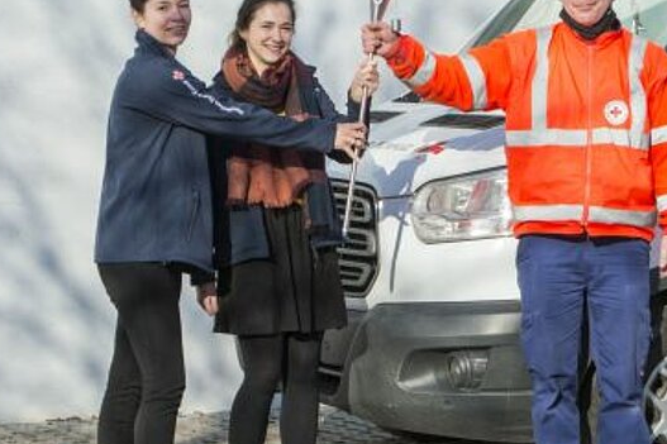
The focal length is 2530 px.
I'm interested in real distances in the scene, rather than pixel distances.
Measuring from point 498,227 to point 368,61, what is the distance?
876 mm

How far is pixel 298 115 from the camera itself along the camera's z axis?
28.5ft

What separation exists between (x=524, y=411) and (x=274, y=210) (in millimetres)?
1151

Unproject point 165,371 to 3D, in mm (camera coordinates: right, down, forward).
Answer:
(-557, 494, 8385)

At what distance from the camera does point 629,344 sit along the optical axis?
8525 millimetres

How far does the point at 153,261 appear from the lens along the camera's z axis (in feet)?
27.2

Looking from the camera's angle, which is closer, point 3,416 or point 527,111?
point 527,111

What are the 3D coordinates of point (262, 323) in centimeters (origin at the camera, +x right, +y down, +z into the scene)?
(-24, 34, 854)

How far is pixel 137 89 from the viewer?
8.32m

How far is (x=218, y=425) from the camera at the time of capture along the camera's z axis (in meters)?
11.9

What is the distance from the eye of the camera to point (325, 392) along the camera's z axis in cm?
939

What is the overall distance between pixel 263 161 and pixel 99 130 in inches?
157

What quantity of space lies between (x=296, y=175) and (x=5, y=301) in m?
3.99

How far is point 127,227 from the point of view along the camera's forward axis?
8.30m

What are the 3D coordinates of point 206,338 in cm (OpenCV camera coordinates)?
(-63, 58, 1261)

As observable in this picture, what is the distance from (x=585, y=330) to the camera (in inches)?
344

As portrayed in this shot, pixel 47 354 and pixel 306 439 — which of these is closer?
pixel 306 439

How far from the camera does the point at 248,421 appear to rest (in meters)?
8.73

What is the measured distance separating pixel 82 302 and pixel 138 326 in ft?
13.4

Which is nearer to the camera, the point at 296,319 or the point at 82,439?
the point at 296,319

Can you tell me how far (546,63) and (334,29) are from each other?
174 inches
